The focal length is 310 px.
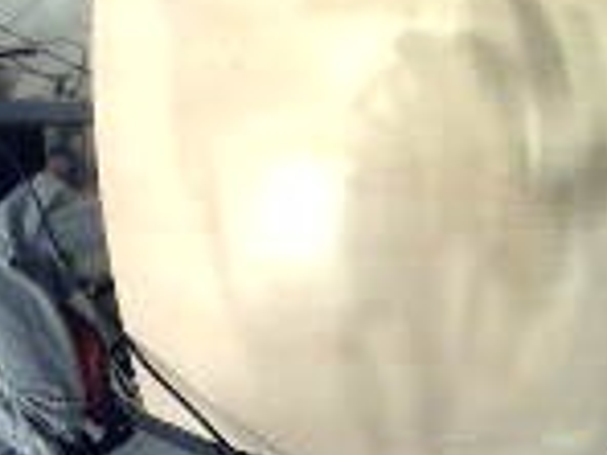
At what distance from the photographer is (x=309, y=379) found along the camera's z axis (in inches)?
7.99

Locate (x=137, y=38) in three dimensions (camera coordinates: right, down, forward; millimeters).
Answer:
(-119, -138, 177)

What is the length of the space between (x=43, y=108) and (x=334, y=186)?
3.380ft

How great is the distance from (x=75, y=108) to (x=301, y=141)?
41.00 inches

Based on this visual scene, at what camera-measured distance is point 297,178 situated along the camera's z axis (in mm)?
170

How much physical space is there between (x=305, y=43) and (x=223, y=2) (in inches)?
2.50

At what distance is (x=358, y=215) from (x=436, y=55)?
0.301 ft

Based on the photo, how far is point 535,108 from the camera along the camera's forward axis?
0.126 meters

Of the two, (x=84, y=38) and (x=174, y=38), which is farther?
(x=84, y=38)

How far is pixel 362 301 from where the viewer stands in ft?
0.583

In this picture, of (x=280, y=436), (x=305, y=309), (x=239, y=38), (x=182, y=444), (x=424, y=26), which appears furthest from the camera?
(x=182, y=444)

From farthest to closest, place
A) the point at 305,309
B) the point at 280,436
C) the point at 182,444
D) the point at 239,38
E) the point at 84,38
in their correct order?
the point at 182,444, the point at 84,38, the point at 280,436, the point at 305,309, the point at 239,38

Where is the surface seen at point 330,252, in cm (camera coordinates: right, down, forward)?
(1.5, 1.4, 17.6)

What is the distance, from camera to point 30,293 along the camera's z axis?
0.583 meters

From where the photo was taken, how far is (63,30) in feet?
3.569

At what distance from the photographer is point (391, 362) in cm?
18.2

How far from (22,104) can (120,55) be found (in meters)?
0.857

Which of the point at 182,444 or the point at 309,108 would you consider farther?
the point at 182,444

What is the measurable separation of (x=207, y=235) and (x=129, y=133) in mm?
100

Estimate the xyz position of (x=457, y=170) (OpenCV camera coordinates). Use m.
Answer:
(0.078, -0.027, 0.146)

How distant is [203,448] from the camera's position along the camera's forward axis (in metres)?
1.371

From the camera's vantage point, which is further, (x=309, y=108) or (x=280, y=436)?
(x=280, y=436)

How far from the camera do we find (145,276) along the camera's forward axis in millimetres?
227
